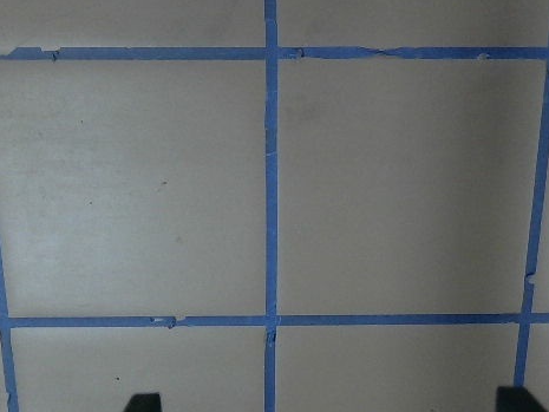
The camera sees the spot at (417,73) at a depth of 46.3 centimeters.
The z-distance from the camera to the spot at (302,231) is 49.4 centimeters.
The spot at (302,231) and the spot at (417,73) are 16.9 centimeters apart.
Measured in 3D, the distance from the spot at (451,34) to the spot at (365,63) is 7.5 centimeters.
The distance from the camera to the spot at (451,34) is 45.6 centimeters.
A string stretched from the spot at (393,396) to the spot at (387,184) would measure 20.8 centimeters.
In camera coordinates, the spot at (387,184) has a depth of 48.4 centimeters.
